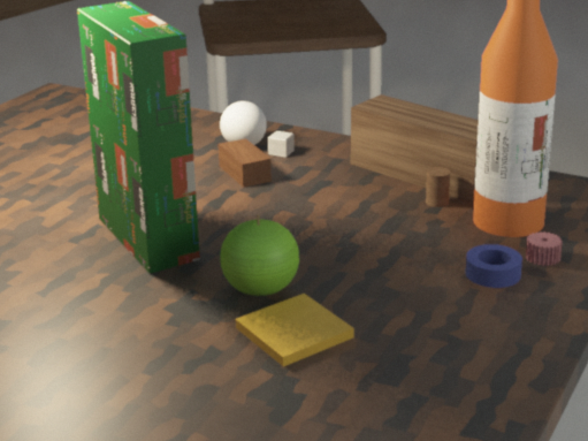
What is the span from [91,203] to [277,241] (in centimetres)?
31.8

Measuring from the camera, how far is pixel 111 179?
110.7 cm

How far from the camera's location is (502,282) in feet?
3.367

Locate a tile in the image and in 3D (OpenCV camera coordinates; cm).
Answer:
(294,329), at (0.0, 9.7, 95.0)

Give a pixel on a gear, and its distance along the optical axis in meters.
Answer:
[543,249], 1.058 meters

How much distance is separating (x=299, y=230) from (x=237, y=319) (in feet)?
0.668

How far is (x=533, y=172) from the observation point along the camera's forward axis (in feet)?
3.586

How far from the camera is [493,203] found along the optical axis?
3.658ft

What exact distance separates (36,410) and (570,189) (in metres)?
0.669

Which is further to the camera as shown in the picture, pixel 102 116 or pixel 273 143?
pixel 273 143

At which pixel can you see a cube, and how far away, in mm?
(281, 144), 1322 mm

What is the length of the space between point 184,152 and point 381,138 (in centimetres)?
31.1

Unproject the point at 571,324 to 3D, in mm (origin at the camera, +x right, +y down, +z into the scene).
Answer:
(252, 94, 967)

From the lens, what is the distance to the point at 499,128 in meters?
1.076

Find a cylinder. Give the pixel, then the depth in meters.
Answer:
[437,187], 1.181 meters

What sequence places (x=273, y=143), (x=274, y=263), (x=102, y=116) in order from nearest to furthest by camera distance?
1. (x=274, y=263)
2. (x=102, y=116)
3. (x=273, y=143)

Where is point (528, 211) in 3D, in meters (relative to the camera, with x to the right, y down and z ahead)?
(0.247, -0.010, 1.112)

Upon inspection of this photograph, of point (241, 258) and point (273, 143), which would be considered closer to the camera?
point (241, 258)

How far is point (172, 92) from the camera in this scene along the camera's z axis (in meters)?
1.000

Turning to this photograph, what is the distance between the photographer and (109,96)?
104.6 centimetres

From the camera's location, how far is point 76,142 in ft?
4.560
